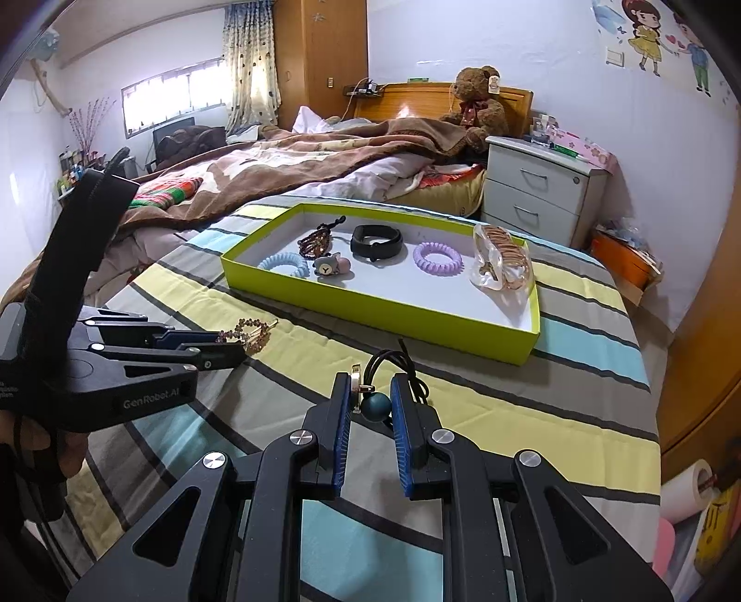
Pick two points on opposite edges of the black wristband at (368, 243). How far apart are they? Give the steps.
True size ≈ 5.3 cm
Edges: (350, 243), (402, 243)
Apparent size = 402 - 350 = 52 px
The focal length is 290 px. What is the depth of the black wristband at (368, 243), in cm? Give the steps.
Distance from the camera = focal length · true size / apparent size = 290 · 5.3 / 52 = 29.6 cm
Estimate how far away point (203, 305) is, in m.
0.241
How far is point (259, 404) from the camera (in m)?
0.167
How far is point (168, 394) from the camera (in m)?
0.102
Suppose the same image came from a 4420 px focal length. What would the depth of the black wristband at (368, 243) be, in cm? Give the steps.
Distance from the camera = focal length · true size / apparent size = 4420 · 5.3 / 52 = 450.5 cm
